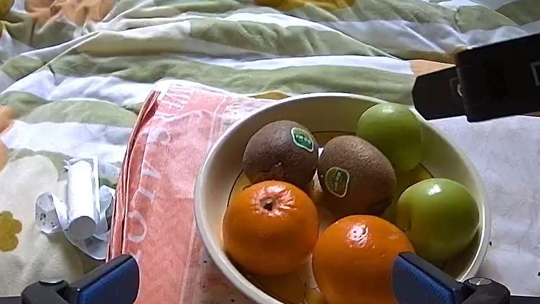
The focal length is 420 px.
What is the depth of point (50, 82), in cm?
74.9
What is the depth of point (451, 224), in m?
0.23
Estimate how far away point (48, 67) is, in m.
0.77
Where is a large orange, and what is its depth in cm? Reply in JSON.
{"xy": [270, 220], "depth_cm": 23.5}
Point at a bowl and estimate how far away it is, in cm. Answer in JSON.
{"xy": [329, 115], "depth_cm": 34.1}
